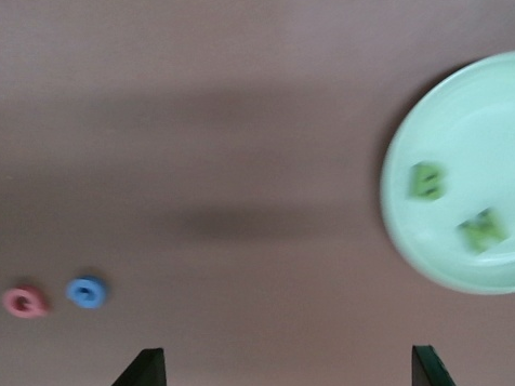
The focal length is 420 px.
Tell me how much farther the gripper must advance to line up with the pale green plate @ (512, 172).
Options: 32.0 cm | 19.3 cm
19.3 cm
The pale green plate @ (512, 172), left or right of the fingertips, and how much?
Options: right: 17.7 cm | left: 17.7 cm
right: 17.7 cm
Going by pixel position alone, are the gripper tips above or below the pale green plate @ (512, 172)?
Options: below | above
below
